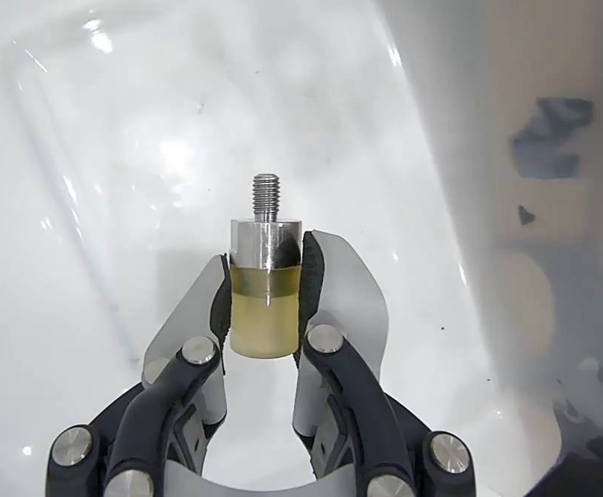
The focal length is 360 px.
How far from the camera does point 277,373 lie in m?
0.179

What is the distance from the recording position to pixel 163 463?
62 mm

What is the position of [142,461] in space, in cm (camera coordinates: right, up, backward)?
(-2.9, -3.8, -6.1)

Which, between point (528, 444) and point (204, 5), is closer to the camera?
point (204, 5)

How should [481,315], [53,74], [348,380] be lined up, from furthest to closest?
[481,315] > [53,74] > [348,380]

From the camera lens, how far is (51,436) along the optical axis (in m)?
0.161

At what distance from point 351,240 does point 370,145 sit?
47 millimetres

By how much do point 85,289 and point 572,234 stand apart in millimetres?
202

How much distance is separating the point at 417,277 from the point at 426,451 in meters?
0.123

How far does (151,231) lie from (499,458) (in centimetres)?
23.1

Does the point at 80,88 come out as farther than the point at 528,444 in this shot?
No

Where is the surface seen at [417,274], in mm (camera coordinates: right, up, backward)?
(56, -14, -186)

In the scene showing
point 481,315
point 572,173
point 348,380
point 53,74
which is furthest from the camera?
point 481,315

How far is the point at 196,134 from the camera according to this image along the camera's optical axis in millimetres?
161

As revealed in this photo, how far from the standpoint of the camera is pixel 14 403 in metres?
0.157

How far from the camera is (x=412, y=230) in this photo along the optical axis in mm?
184

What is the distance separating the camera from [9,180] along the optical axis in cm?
14.8

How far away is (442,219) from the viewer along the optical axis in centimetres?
18.7

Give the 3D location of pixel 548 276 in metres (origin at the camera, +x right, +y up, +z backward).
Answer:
(0.100, -0.012, -0.152)

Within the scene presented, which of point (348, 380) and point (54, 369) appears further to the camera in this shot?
point (54, 369)

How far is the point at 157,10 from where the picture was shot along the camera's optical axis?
15.3 centimetres

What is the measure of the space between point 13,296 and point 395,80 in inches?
8.08

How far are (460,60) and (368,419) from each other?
0.482ft
